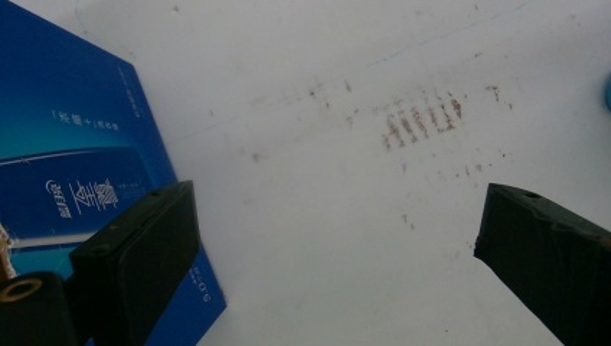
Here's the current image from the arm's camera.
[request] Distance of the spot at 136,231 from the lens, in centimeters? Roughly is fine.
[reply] Maybe 7 centimeters.
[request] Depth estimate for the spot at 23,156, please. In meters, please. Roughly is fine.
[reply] Approximately 0.15 meters.
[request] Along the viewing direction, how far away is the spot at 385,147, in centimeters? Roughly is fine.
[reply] 27 centimeters, roughly.
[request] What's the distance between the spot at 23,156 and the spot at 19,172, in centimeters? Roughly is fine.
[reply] Somewhere around 1 centimeter.
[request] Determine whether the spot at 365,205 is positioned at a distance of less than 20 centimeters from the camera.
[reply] No.
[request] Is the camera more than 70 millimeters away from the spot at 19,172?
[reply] Yes.
